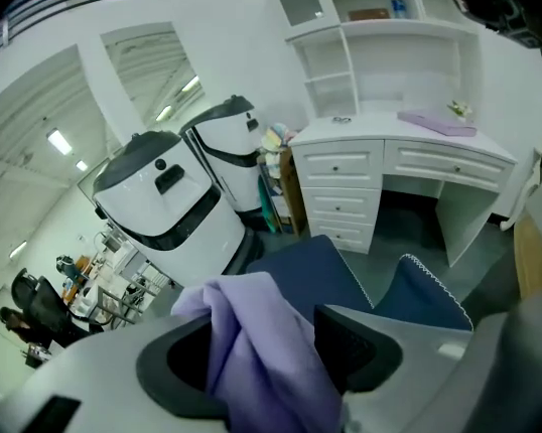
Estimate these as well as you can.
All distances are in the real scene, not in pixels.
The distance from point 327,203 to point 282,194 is 32.5 cm.
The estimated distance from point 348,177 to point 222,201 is 74.9 cm.
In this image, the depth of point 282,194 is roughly 102.3 cm.
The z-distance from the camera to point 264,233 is 140.4 cm.
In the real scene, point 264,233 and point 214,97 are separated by 158.6 cm, point to point.
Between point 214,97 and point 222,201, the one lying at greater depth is point 214,97.
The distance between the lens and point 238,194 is 127.3 cm.
